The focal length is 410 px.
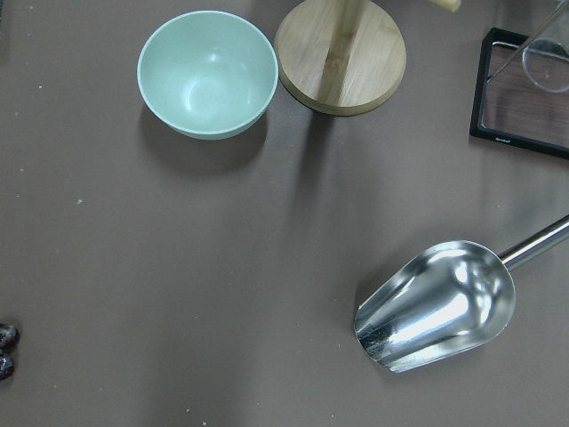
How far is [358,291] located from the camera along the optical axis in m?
0.410

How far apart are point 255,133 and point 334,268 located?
0.544 ft

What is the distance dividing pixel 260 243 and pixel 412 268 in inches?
5.83

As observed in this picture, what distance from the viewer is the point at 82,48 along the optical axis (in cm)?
45.6

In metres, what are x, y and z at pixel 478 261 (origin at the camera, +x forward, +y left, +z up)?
(0.385, -0.181, -0.046)

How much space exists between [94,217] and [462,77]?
1.416ft

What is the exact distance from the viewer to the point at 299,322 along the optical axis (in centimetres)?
40.0

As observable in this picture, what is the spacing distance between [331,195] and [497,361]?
9.08 inches

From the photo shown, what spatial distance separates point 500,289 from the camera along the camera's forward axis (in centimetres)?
37.7

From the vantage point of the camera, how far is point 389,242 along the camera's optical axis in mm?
424

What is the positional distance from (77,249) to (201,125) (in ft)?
0.570

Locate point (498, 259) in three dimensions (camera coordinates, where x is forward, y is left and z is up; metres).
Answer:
(0.376, -0.194, -0.043)

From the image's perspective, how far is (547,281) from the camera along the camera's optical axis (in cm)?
42.3

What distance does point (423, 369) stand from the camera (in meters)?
0.396

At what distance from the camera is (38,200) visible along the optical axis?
1.357ft

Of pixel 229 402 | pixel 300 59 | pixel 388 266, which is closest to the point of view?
pixel 229 402

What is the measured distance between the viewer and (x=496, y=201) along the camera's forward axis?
440 mm

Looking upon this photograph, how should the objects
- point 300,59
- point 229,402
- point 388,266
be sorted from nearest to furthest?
point 229,402, point 388,266, point 300,59

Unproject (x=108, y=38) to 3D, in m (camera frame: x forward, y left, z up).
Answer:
(0.461, 0.199, 0.195)

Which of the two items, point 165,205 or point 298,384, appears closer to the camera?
point 298,384

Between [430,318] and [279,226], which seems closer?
[430,318]

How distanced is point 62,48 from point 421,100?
0.405 meters

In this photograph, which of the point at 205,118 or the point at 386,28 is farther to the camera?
the point at 386,28
